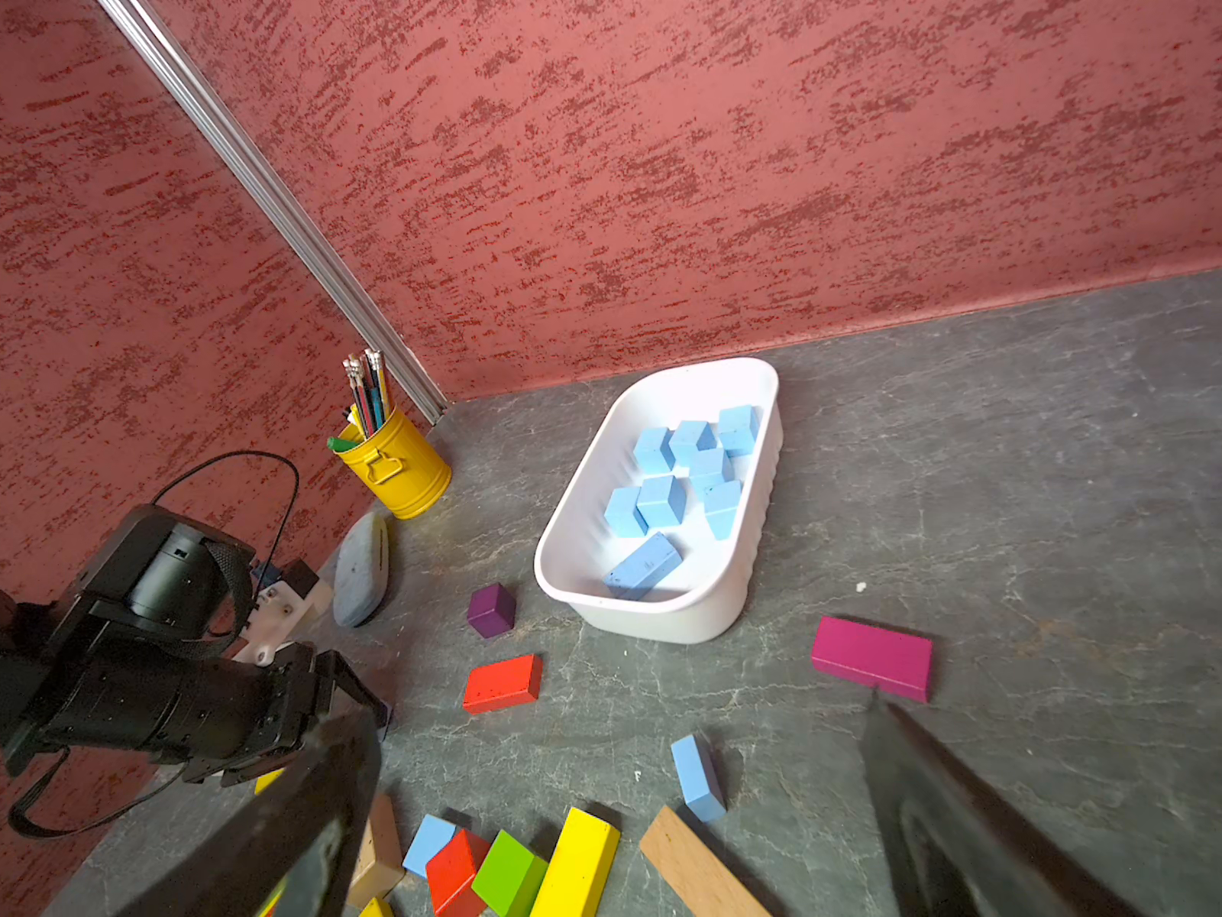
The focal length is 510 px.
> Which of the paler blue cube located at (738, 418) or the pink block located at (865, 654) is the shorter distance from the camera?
The pink block sits closer.
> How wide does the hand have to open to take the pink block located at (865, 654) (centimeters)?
Best guess: 3.1 centimeters.
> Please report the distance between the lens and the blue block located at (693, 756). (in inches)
Looks like 11.2 inches.
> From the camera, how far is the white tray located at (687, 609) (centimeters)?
Roughly 32.6 centimeters from the viewpoint.
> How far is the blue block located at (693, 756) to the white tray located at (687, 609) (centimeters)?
Straight line: 7.6 centimeters.
